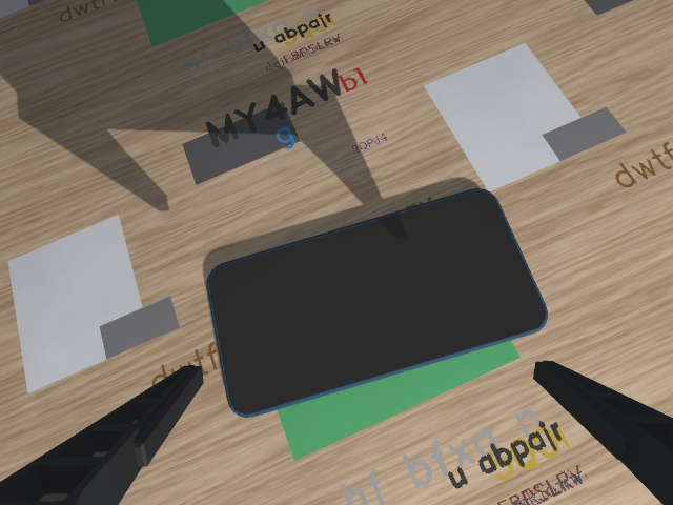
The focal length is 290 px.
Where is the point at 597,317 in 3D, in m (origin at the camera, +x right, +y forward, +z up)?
(0.125, 0.140, -0.031)

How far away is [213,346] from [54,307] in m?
0.09

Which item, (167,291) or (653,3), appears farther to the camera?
(653,3)

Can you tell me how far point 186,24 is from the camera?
0.651ft

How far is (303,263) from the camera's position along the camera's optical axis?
147mm

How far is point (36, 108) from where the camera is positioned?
0.19 meters

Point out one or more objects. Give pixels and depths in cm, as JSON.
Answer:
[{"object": "phone", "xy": [370, 302], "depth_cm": 14.1}]

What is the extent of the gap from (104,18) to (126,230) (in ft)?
0.53

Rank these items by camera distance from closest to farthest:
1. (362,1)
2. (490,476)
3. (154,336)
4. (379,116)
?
(490,476), (154,336), (379,116), (362,1)

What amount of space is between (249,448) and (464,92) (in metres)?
0.22

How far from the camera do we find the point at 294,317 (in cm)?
14.2

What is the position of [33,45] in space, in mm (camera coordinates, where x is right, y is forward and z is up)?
(-211, 203, 144)

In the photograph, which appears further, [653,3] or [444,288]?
[653,3]

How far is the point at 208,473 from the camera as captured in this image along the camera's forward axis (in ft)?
0.45

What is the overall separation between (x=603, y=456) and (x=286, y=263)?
0.17m

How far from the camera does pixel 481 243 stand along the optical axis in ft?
0.47

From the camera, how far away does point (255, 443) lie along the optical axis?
5.43 inches

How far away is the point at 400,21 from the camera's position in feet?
0.61
